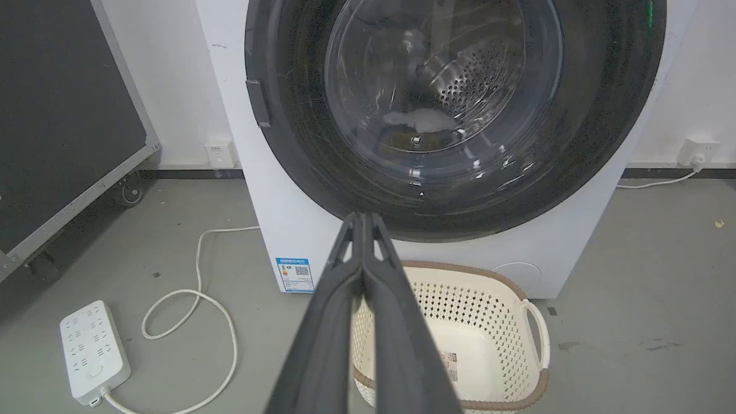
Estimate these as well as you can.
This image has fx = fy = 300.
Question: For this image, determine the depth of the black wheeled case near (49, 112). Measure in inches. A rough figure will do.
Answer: 28

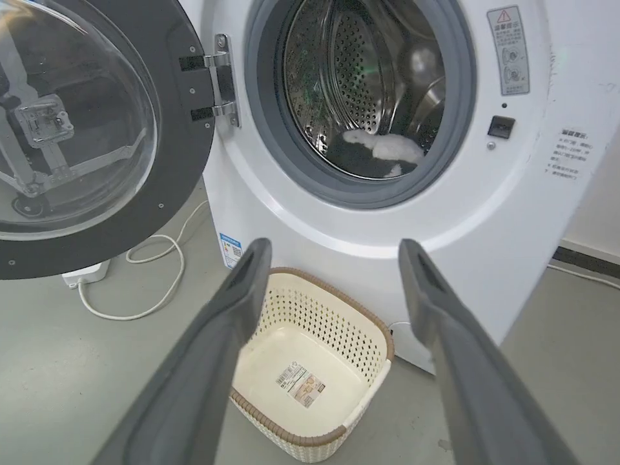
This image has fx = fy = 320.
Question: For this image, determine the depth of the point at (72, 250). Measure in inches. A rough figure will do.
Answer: 19

